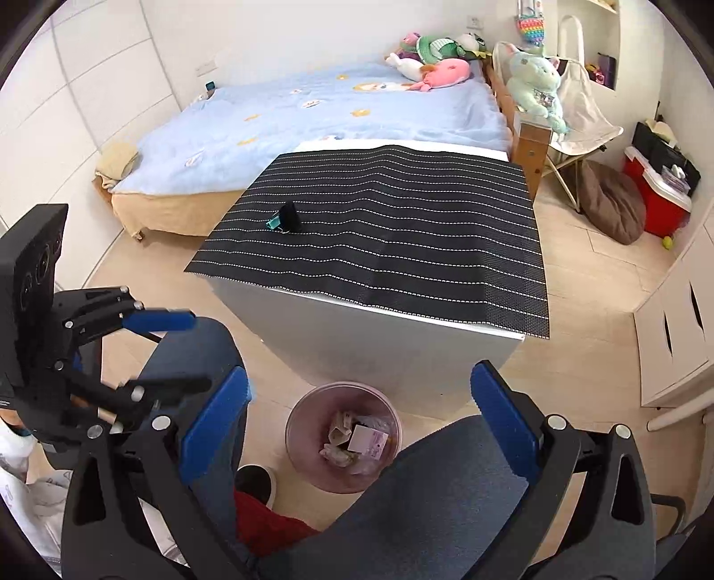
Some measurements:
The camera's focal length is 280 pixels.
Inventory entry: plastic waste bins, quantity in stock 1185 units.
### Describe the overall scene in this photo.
The photo shows a bedroom with a light wood-look floor, where a dark cloth is spread over a pale surface in front of a bed with several plush toys on it. Black gripper parts with blue pads are in the foreground, along with the legs of a seated person and a bin between them. On the right are a folding chair, a red container and white drawers or cabinets.

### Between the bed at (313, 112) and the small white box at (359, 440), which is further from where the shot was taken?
bed

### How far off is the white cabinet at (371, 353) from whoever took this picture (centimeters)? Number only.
34.2

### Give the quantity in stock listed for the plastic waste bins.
The listed quantity in stock is 1185 units.

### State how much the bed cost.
I can't tell the bed's price from a photo.

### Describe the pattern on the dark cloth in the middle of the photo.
It has thin, light, dashed-looking lines running across it in roughly parallel rows.

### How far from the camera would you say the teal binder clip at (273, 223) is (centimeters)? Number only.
32.7

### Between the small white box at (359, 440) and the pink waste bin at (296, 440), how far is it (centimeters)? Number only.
16.0

